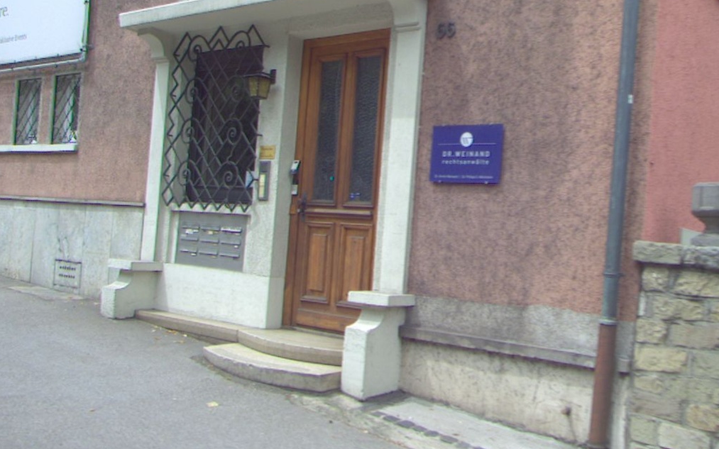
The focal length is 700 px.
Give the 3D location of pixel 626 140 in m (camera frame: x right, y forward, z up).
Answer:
(1.63, 4.10, 0.50)

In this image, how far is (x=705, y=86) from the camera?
4.78 m

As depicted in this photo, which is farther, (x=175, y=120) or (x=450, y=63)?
(x=175, y=120)

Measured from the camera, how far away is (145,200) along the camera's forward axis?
761 centimetres

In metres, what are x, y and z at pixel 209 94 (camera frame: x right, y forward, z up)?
(-1.45, 7.36, 1.24)

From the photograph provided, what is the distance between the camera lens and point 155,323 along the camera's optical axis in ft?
22.9

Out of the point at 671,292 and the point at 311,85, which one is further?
the point at 311,85

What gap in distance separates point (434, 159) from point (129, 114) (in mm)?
3979

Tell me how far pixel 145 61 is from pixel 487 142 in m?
4.28

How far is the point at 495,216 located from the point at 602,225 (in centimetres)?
81

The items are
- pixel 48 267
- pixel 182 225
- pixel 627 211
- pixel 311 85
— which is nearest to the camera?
pixel 627 211

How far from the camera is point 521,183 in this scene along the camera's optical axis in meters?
4.72

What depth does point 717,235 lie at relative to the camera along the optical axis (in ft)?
13.1

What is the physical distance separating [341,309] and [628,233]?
2.60 metres

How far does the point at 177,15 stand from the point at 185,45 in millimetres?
583

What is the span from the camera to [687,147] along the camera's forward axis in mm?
4552

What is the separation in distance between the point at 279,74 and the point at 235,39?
714 millimetres

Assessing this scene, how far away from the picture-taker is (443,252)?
5.13 m

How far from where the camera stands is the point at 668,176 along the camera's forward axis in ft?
14.2

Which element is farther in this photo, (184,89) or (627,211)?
(184,89)

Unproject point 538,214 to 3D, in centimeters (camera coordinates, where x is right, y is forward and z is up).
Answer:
(121, 462, 7)

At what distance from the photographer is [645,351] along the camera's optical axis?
4050 mm

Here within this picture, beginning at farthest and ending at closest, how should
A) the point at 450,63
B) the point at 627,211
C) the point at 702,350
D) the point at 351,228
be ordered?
the point at 351,228 > the point at 450,63 > the point at 627,211 > the point at 702,350
